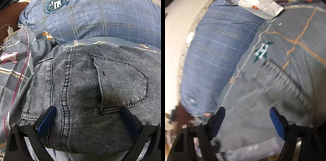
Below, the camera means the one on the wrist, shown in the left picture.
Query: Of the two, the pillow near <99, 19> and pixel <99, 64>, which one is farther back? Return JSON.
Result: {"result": "pillow near <99, 19>"}
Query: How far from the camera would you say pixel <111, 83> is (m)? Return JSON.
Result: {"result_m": 0.108}
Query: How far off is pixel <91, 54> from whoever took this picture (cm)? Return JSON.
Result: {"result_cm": 14.6}
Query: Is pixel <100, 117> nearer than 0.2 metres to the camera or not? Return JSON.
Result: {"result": true}
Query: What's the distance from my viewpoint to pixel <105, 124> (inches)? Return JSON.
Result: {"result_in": 3.2}
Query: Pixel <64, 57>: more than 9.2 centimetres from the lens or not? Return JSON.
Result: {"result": true}
